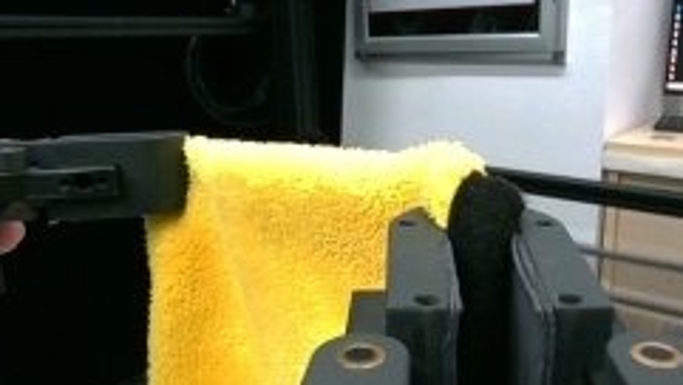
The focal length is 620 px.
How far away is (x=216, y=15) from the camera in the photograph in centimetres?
157.1

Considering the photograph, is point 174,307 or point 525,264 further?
point 174,307

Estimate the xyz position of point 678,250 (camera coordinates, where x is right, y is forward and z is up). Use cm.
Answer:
(77.9, 133.4, -13.3)

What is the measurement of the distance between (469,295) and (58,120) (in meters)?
1.413

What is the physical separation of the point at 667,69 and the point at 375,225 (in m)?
1.780

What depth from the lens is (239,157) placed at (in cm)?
18.5

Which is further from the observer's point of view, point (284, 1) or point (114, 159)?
point (284, 1)

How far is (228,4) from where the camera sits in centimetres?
157.0

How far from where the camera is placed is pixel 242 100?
168.5 centimetres

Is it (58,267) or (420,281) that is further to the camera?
(58,267)

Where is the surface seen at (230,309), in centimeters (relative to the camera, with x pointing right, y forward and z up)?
(-3.4, 19.8, -3.7)

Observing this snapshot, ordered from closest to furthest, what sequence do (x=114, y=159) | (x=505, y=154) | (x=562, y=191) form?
1. (x=114, y=159)
2. (x=562, y=191)
3. (x=505, y=154)

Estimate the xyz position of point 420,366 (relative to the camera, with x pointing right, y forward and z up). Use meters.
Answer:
(0.010, 0.072, -0.021)

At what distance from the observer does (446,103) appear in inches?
64.38

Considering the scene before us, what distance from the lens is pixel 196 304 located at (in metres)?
0.202

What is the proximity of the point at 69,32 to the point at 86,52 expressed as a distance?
11.3 centimetres

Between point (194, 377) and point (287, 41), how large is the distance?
1.441m

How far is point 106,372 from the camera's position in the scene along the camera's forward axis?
170.7cm

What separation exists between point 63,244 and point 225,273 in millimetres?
1508

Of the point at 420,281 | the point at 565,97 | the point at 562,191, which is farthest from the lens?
the point at 565,97

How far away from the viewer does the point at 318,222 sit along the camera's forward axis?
0.519ft

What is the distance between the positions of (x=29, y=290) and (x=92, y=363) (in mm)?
278

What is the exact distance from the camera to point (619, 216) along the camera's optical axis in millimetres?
1419
